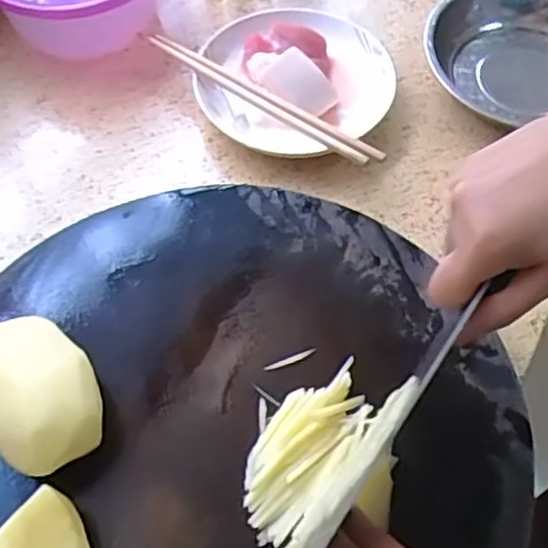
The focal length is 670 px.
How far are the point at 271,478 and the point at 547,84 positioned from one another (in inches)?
17.86

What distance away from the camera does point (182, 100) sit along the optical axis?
616 millimetres

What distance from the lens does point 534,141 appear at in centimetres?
31.3

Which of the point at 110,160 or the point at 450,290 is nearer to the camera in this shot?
the point at 450,290

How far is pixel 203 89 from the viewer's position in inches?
23.07

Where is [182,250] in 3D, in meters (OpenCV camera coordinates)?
(-0.062, -0.016, 0.471)

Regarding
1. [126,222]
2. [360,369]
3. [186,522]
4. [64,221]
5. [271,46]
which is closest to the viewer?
[186,522]

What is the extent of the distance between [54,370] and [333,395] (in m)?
0.159

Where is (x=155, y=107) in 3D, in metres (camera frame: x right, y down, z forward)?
(-0.104, -0.148, 0.606)

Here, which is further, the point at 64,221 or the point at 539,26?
the point at 539,26

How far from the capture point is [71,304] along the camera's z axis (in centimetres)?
44.3

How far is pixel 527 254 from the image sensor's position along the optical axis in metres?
0.295

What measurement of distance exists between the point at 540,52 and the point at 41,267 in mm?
501

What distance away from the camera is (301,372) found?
1.415 feet

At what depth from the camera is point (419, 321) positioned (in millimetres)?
441

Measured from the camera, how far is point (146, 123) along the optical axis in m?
0.593

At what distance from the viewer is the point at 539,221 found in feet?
0.945

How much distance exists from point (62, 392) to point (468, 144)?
1.288ft

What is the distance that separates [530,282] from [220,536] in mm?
218

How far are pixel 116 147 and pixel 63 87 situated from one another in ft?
0.289

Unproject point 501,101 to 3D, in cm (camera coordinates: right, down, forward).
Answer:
(20.9, -15.9, 60.3)

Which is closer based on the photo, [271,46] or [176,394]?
[176,394]

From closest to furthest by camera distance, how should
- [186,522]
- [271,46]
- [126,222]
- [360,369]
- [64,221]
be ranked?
[186,522] → [360,369] → [126,222] → [64,221] → [271,46]
